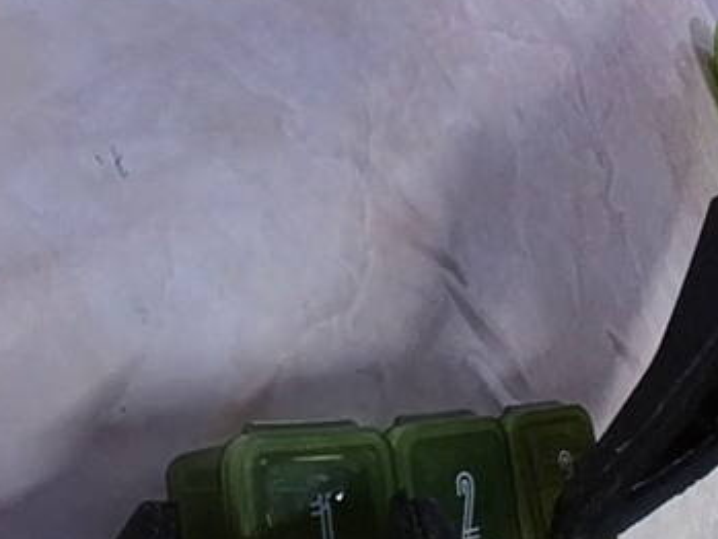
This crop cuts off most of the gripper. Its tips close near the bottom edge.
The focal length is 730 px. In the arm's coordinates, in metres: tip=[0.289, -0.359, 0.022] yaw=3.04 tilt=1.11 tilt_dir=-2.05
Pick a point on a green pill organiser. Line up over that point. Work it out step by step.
Green pill organiser: at (336, 519)
Going straight down, the gripper lands at: (285, 528)
Gap right in the image: about 0.003 m
Gap up in the image: about 0.001 m
Image right, in the arm's axes = (cos(yaw), sin(yaw)) = (cos(3.04), sin(3.04)) = (-0.995, 0.101)
Image up, in the arm's axes = (-sin(yaw), cos(yaw)) = (-0.101, -0.995)
Move = gap right * image right + gap up * image up = 0.003 * (-0.995, 0.101) + 0.001 * (-0.101, -0.995) = (-0.003, -0.001) m
Goal = tip + move = (0.289, -0.359) + (-0.003, -0.001) = (0.286, -0.360) m
Distance to move = sqrt((-0.003)^2 + (-0.001)^2) = 0.003 m
Lined up before the move (within 0.02 m)? 0.003 < 0.02, so yes
